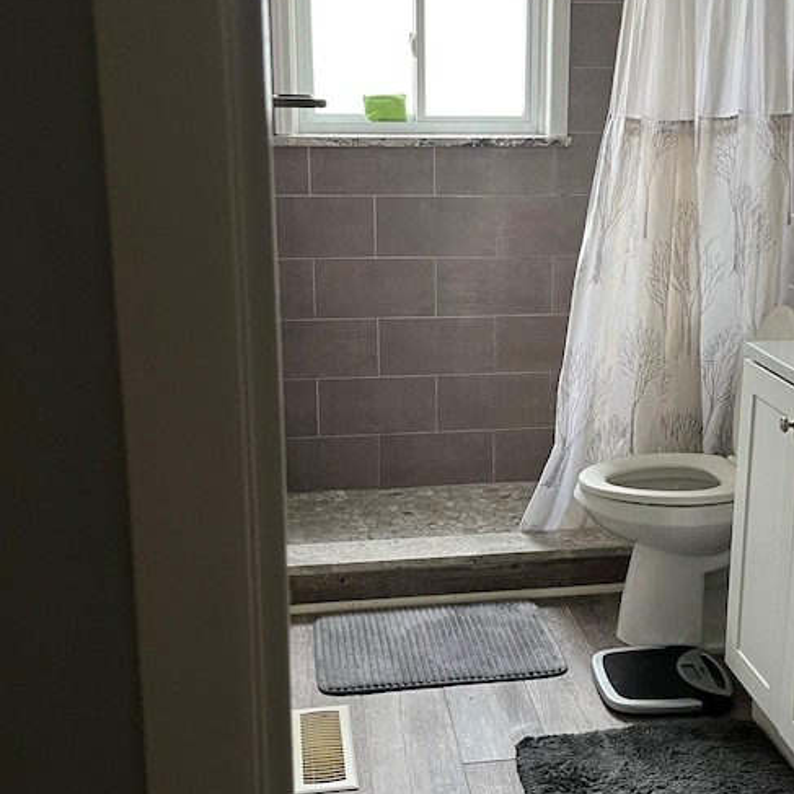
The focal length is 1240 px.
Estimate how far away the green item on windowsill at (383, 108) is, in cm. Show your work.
Edges: (363, 109), (407, 108)
Actual size ≈ 14.4 cm
Size in pixels = sqrt((407 - 363)^2 + (109 - 108)^2) = 44 px
Depth = focal length * actual size / size in pixels = 1240 * 14.4 / 44 = 405.8 cm
